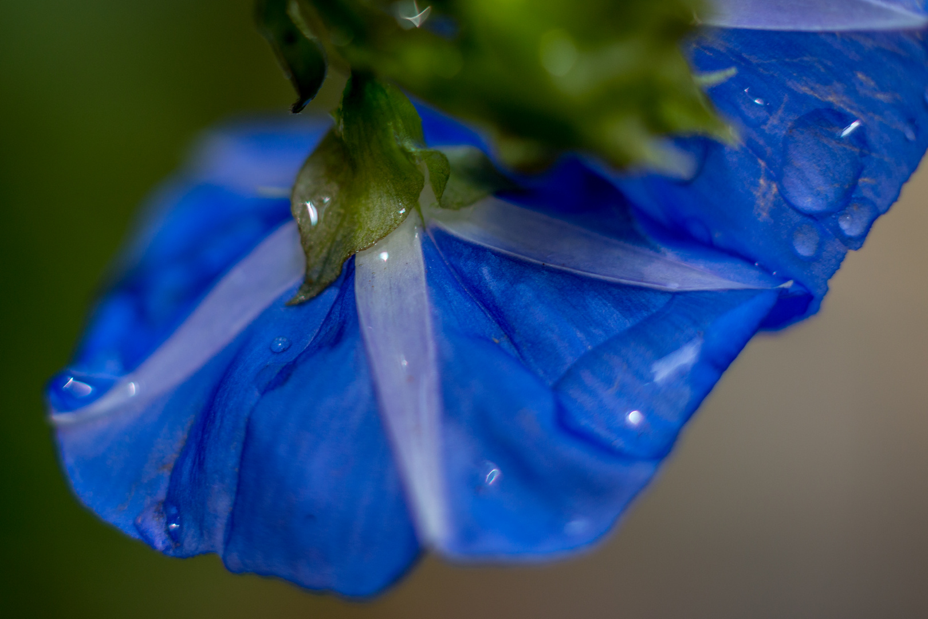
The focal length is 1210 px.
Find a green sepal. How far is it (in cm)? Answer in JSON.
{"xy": [362, 178], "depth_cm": 5.4}
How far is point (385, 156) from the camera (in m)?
0.05
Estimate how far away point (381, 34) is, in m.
0.05
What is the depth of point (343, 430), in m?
0.05
